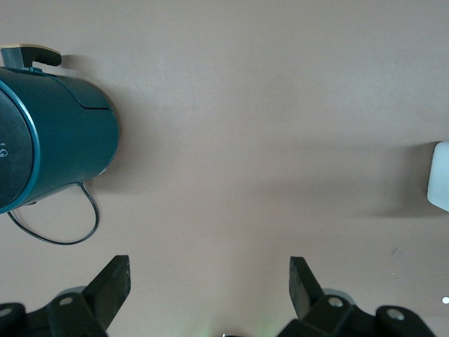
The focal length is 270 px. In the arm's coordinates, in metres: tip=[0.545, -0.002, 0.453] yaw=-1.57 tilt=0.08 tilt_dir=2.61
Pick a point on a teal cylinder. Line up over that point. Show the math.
Teal cylinder: at (59, 128)
Spot straight below the gripper: (230, 167)
Offset right in the picture ≈ -0.246 m
Offset up in the picture ≈ 0.093 m
Picture right, in the arm's axes = (cos(yaw), sin(yaw)) = (cos(-1.57), sin(-1.57)) = (0.001, -1.000)
Picture up, in the arm's axes = (-sin(yaw), cos(yaw)) = (1.000, 0.001)
Move = offset right · picture right + offset up · picture up = -0.246 · (0.001, -1.000) + 0.093 · (1.000, 0.001) = (0.093, 0.246) m
New position = tip + move = (0.545, -0.002) + (0.093, 0.246) = (0.638, 0.244) m
Length of the move = √(0.093² + 0.246²) = 0.263 m
Lined up before moving (within 0.02 m)? 0.263 ≥ 0.02, so no
